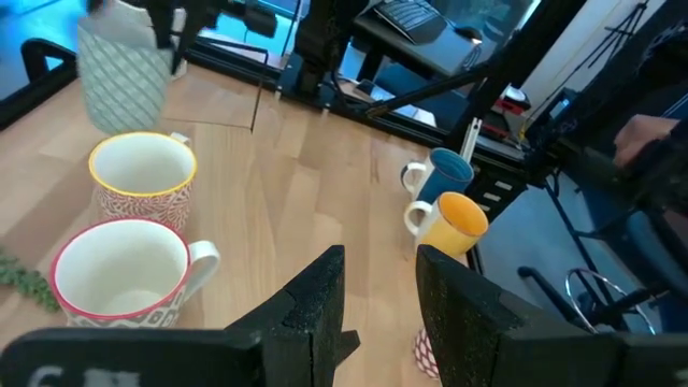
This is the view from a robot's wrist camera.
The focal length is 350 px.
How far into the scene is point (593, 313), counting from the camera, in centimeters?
167.7cm, roughly.
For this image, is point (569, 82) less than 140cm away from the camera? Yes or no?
no
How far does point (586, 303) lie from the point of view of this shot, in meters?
About 1.796m from the camera.
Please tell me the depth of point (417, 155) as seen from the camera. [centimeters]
Its depth is about 82.0cm.
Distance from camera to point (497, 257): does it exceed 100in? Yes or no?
no
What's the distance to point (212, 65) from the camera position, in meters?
The depth is 0.736m.
